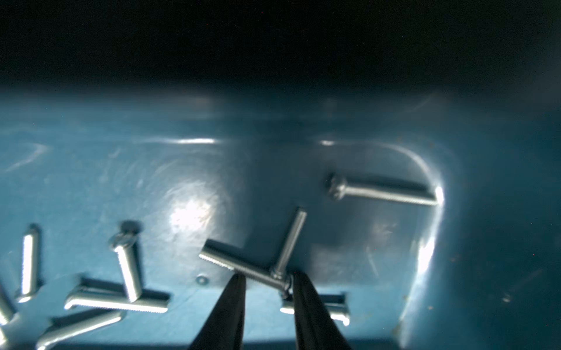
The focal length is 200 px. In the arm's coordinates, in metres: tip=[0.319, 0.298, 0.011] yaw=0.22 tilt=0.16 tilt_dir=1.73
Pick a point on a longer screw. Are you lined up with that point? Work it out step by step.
Longer screw: at (342, 188)
Going straight down, the gripper lands at: (273, 283)
Offset right in the picture ~ 0.027 m
Offset up in the picture ~ 0.047 m
Picture right, in the arm's axes = (cos(yaw), sin(yaw)) = (cos(0.22), sin(0.22)) = (0.976, 0.218)
Picture up, in the arm's axes = (-sin(yaw), cos(yaw)) = (-0.218, 0.976)
Move = offset right * picture right + offset up * picture up = 0.027 * (0.976, 0.218) + 0.047 * (-0.218, 0.976) = (0.016, 0.052) m
New position = tip + move = (0.319, 0.298) + (0.016, 0.052) = (0.335, 0.350) m
Length of the move = sqrt(0.016**2 + 0.052**2) = 0.054 m
Lined up (within 0.02 m)? 0.054 >= 0.02, so no
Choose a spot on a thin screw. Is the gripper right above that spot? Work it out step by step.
Thin screw: at (123, 239)
Going straight down, the gripper lands at: (273, 283)
Offset right in the picture ~ -0.066 m
Offset up in the picture ~ 0.024 m
Picture right, in the arm's axes = (cos(yaw), sin(yaw)) = (cos(0.22), sin(0.22)) = (0.976, 0.218)
Picture up, in the arm's axes = (-sin(yaw), cos(yaw)) = (-0.218, 0.976)
Move = offset right * picture right + offset up * picture up = -0.066 * (0.976, 0.218) + 0.024 * (-0.218, 0.976) = (-0.070, 0.009) m
New position = tip + move = (0.319, 0.298) + (-0.070, 0.009) = (0.249, 0.307) m
Length of the move = sqrt((-0.070)**2 + 0.009**2) = 0.071 m
Lined up (within 0.02 m)? 0.071 >= 0.02, so no
